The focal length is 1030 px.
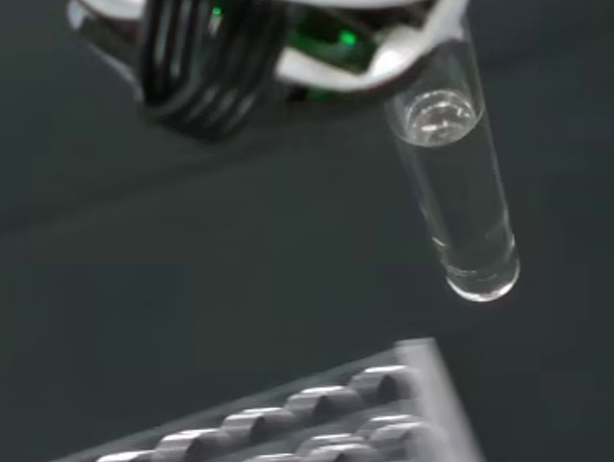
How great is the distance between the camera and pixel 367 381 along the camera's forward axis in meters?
0.46

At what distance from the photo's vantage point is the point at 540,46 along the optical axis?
0.59 m

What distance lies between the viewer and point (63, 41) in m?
0.65

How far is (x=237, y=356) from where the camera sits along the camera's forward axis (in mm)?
475

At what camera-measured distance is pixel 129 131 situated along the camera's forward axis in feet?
1.93

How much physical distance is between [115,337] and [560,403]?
0.21 m

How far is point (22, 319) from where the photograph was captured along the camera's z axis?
1.661 ft

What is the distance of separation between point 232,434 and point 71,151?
8.51 inches

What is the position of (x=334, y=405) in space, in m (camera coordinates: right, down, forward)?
(0.012, 0.076, 0.451)

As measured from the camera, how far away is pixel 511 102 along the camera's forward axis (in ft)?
1.85

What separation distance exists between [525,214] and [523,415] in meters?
0.11

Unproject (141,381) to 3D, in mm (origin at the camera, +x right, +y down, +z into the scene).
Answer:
(-76, 69, 472)

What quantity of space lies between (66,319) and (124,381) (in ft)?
0.17

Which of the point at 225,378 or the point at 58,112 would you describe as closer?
the point at 225,378

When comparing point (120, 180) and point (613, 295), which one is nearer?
point (613, 295)

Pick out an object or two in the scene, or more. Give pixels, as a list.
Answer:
- test tube [455,195]

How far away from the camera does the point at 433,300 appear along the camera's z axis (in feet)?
1.59

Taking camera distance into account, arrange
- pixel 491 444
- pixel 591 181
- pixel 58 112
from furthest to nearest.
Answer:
pixel 58 112, pixel 591 181, pixel 491 444
